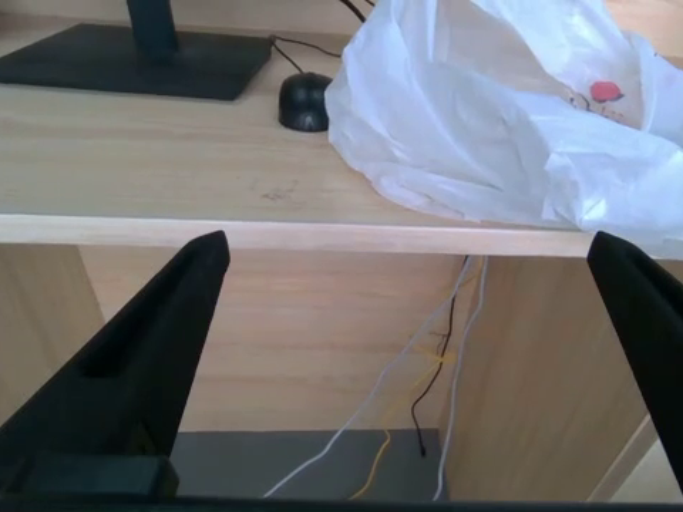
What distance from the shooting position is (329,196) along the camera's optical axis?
11.26 inches

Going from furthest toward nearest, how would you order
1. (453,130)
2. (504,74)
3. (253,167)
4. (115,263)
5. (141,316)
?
(115,263)
(504,74)
(253,167)
(453,130)
(141,316)

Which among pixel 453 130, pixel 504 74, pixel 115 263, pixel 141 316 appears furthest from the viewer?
pixel 115 263

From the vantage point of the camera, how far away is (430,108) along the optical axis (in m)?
0.260

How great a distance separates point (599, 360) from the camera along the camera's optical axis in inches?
18.03

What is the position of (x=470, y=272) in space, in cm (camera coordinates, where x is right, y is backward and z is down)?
(21.5, -77.0, 2.9)

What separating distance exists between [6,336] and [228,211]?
56.3cm

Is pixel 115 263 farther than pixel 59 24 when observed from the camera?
Yes

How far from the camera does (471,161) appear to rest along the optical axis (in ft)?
0.814

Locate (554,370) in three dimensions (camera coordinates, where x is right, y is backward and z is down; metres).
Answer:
(0.257, -0.544, 0.140)

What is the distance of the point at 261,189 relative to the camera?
28.9 cm

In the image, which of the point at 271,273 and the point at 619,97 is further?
the point at 271,273

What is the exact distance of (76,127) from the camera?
1.143 ft

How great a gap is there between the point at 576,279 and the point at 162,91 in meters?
0.452

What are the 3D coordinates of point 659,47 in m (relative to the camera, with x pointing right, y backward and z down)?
(0.475, -0.668, -0.313)

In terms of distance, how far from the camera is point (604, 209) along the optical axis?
0.658 feet

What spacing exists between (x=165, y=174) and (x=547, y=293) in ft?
1.503

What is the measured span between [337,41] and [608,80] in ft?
1.068

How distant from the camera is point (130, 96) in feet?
1.312

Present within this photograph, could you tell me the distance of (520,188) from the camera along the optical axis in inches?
9.05

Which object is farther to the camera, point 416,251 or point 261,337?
point 261,337

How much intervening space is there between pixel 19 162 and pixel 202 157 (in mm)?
109

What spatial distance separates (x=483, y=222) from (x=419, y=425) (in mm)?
887
